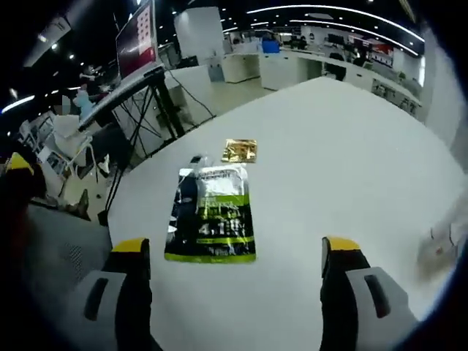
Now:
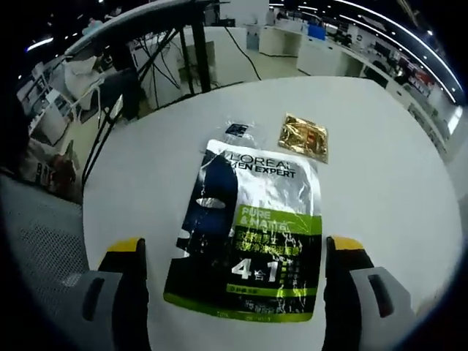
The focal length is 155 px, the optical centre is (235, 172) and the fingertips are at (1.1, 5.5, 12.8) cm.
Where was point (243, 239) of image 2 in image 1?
[203, 213]
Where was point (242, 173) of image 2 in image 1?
[199, 182]
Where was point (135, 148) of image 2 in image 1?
[139, 184]
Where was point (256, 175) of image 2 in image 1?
[207, 181]
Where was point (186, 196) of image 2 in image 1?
[171, 201]
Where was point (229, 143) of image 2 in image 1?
[192, 168]
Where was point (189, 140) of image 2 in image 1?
[170, 173]
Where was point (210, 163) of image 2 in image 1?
[182, 181]
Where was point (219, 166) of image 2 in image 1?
[187, 181]
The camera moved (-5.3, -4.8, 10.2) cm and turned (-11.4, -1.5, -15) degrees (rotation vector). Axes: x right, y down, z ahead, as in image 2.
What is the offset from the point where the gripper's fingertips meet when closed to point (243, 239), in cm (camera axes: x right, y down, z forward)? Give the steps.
Match in image 1: (203, 213)
Lens distortion: small
Corrected for the turn = (203, 213) rotated by (11.4, 1.5, 15) degrees = (203, 173)
Disparity in y = 173 - 239 = -66 px
Pixels from centre = 173 - 172 = 1 px
Depth = (focal length × move down - pixels from centre × move ahead) / disparity = (155 × (-4.8) - 1 × 10.2) / (-66) = (-744 - 10.2) / (-66) = -754.2 / (-66) = 11.4 cm
Right of the camera ≈ 0.7 cm
Down from the camera ≈ 5.2 cm
Offset = (right, down, depth) - fingertips = (0.7, 5.2, 11.4) - (1.1, 5.5, 12.8) = (-0.4, -0.3, -1.4) cm
Between the fingers? yes
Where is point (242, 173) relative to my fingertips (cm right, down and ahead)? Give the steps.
Match in image 1: (199, 182)
Lens distortion: small
Corrected for the turn = (199, 182) rotated by (11.4, 1.5, 15) degrees = (205, 142)
Disparity in x = 205 - 242 = -37 px
Pixels from centre = 205 - 235 = -30 px
Depth = (focal length × move right - pixels from centre × move ahead) / disparity = (155 × (-5.3) - (-30) × 10.2) / (-37) = (-821.5 - (-306)) / (-37) = -515.5 / (-37) = 13.9 cm
Right of the camera = (x - centre x) × depth / focal length = (242 - 235) × 13.9 / 155 = 0.6 cm
Down from the camera = (y - centre y) × depth / focal length = (173 - 172) × 13.9 / 155 = 0.1 cm
Offset = (right, down, depth) - fingertips = (0.6, 0.1, 13.9) - (1.1, 5.5, 12.8) = (-0.5, -5.4, 1.1) cm
Between the fingers? no
